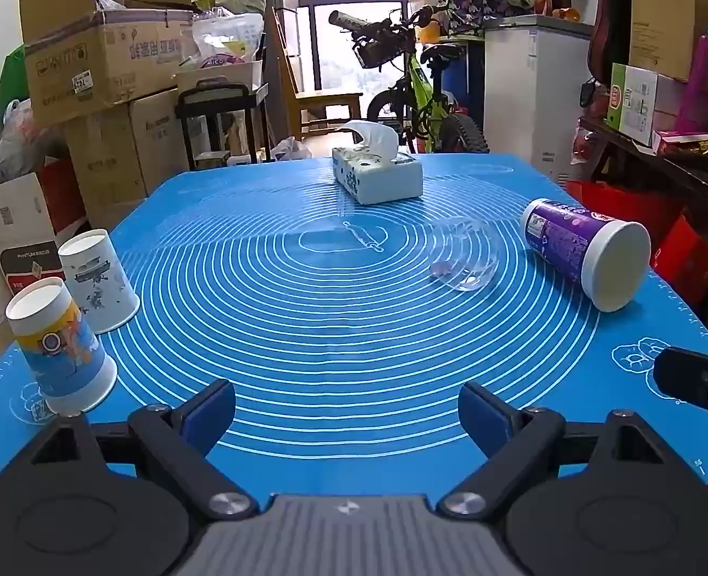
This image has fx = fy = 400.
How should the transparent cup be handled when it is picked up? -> It should be grasped gently, as thin clear plastic may deform under excessive force.
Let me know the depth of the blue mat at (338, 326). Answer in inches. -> about 12.1 inches
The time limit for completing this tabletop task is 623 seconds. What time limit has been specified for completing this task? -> The specified time limit is 623 seconds.
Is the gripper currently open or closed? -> The gripper is open, with its fingers spread apart.
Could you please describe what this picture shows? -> The picture shows a gripper facing a blue surface with white concentric rings, on which there are several cups and a tissue box, with cardboard boxes, a chair and a bicycle in the background.
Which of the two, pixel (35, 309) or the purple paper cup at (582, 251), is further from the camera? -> the purple paper cup at (582, 251)
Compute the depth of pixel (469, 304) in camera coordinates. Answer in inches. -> about 12.5 inches
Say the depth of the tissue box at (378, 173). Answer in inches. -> about 19.1 inches
